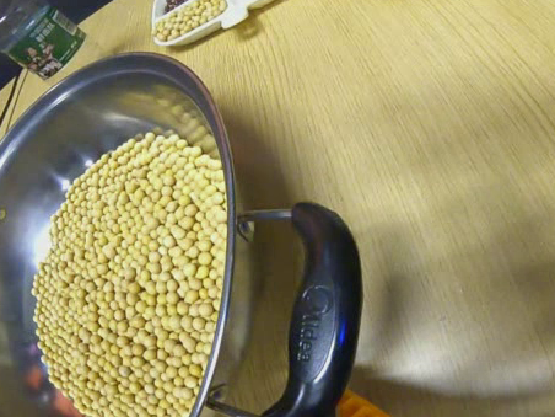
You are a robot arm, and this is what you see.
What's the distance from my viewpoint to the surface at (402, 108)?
The z-distance from the camera to the surface at (402, 108) is 7.8 inches.

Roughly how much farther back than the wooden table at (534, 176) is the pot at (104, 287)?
Subtracting the depth of the wooden table at (534, 176) from that of the pot at (104, 287) gives 2.9 inches.

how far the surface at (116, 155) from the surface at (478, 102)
Taking depth into account, the surface at (116, 155) and the surface at (478, 102) are 9.2 inches apart.

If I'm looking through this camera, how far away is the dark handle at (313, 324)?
Relative to the camera, the dark handle at (313, 324) sits at a depth of 3.8 inches.

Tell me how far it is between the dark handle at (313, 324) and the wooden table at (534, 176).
As the crow flies, the dark handle at (313, 324) to the wooden table at (534, 176) is 5.2 inches.

